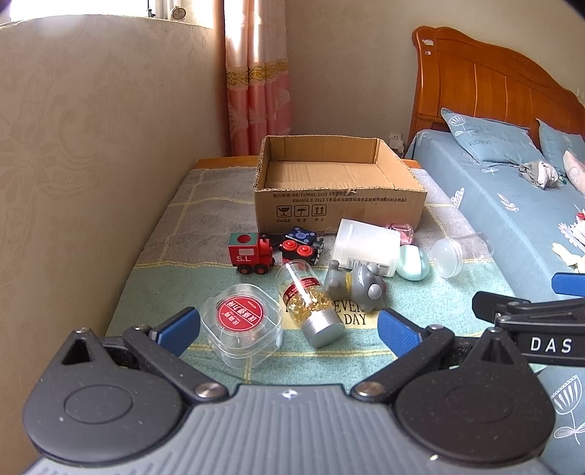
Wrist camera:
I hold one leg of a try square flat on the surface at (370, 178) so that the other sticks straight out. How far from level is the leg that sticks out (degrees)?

88°

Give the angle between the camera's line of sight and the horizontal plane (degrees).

41°

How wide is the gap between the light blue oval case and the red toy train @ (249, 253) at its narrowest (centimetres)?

15.9 cm

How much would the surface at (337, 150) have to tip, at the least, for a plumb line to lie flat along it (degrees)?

4°

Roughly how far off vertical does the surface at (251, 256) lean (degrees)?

3°

